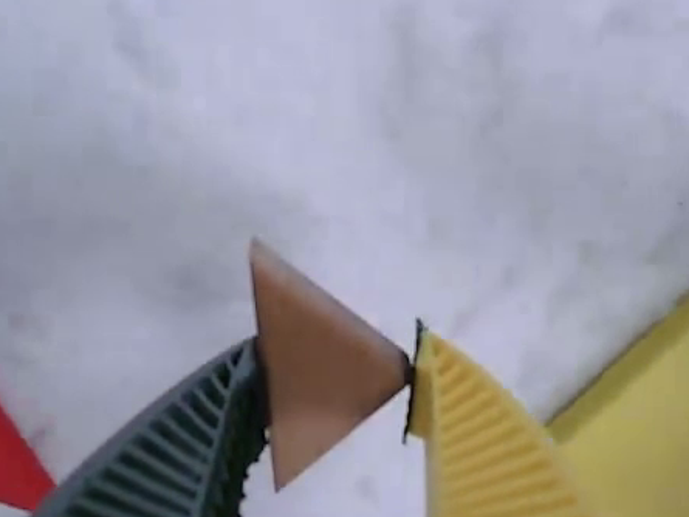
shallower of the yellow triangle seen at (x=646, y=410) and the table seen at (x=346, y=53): The table.
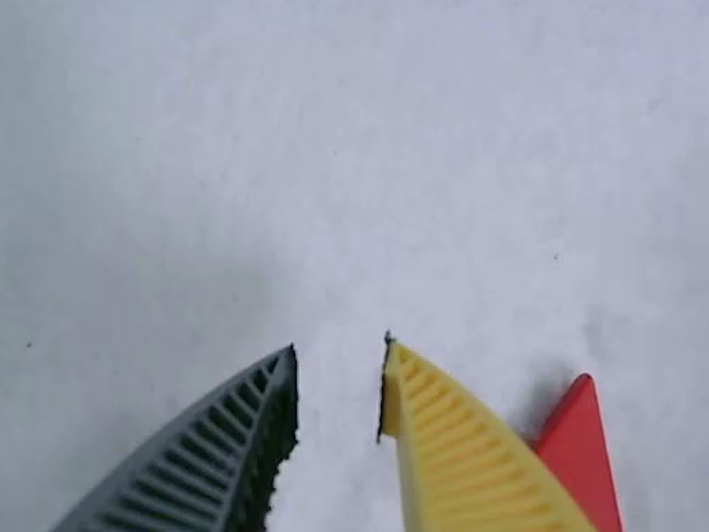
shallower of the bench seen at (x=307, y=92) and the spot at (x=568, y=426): The spot at (x=568, y=426).
